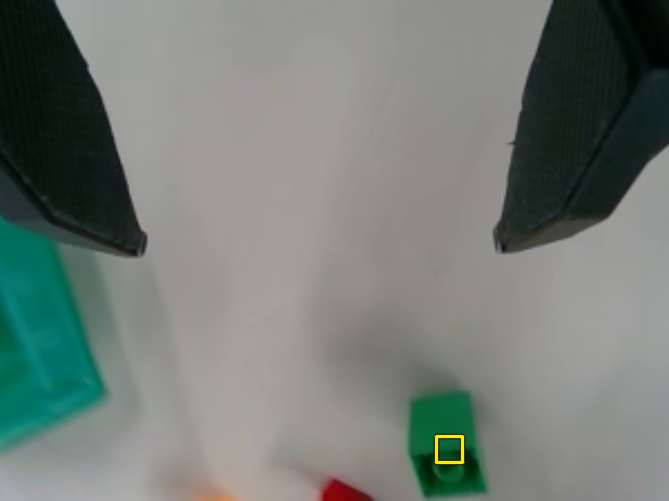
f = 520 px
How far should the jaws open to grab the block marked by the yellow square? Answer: The block marked by the yellow square: about 3.1 cm.
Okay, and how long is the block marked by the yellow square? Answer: close to 4.8 cm
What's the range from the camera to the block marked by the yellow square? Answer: It's about 23.2 cm away.
